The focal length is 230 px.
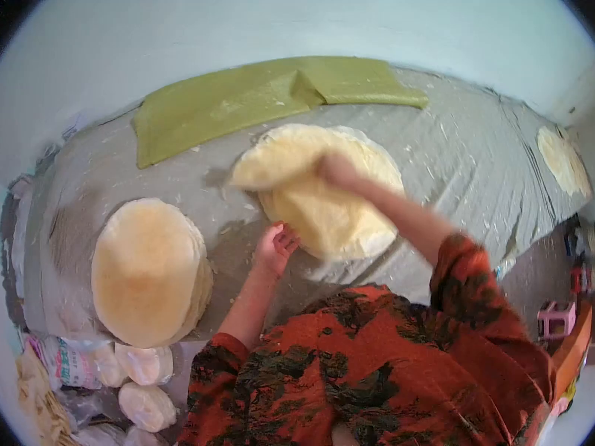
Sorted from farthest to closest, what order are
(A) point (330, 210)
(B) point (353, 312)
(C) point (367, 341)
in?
1. (A) point (330, 210)
2. (B) point (353, 312)
3. (C) point (367, 341)

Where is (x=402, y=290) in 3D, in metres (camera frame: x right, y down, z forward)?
(0.280, 0.178, 0.544)

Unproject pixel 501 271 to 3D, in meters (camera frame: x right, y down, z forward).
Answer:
(1.128, 0.248, 0.867)

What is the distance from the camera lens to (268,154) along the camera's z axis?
2.097 feet

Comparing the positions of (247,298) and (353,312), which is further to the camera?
(247,298)

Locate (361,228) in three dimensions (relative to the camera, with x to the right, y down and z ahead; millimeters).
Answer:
(163, 13, 572)

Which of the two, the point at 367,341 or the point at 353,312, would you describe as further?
the point at 353,312

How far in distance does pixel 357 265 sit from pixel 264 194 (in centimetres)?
31.0

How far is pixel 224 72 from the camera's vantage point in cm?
66.3

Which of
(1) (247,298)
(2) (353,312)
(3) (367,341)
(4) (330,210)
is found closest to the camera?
(3) (367,341)

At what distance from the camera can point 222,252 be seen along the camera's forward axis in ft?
1.851

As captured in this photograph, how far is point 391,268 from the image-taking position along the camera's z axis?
565 millimetres

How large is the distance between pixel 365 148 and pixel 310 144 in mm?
175

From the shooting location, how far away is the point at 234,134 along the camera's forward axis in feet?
2.229

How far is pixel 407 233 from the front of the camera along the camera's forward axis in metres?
0.352

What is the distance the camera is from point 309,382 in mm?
205

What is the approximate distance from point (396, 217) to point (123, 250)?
623 millimetres

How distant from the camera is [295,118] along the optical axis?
69.4 cm

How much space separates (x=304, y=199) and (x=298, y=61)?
22.84 inches

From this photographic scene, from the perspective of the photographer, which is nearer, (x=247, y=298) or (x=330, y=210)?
(x=247, y=298)

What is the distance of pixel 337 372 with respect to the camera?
0.214 meters

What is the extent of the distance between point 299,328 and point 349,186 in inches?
9.83

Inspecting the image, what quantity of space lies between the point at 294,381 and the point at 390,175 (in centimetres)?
60.4
